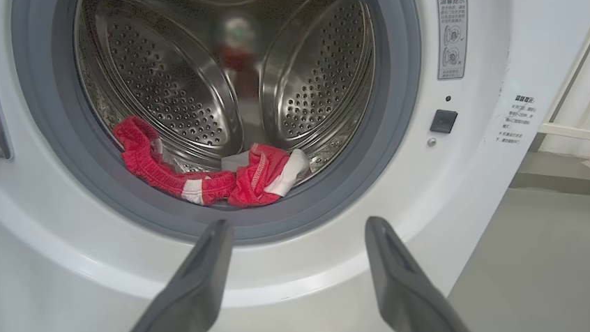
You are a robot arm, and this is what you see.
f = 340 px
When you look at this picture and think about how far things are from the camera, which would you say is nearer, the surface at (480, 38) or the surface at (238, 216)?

surface at (480, 38)

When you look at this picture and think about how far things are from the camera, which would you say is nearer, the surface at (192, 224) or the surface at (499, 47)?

surface at (499, 47)

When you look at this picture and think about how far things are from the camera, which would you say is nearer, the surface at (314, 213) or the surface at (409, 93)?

surface at (409, 93)

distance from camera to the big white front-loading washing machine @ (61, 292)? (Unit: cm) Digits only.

35.1

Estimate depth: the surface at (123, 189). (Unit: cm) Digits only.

32.6

